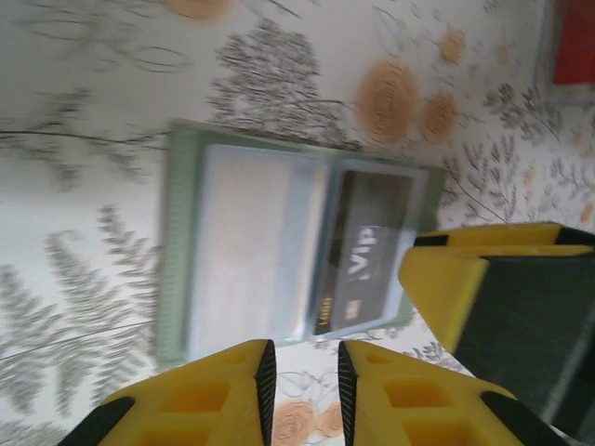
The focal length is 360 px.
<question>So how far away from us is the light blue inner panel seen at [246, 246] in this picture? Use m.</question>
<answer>Approximately 0.167 m</answer>
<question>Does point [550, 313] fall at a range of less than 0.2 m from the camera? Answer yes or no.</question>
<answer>Yes</answer>
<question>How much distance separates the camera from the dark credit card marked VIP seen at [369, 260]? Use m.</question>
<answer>Approximately 0.198 m</answer>
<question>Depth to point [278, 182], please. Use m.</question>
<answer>Approximately 0.166 m</answer>
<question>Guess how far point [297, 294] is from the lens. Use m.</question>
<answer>Approximately 0.190 m</answer>
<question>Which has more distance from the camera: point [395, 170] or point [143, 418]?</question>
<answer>Point [395, 170]</answer>
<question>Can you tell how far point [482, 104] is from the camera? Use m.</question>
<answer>Approximately 0.226 m</answer>
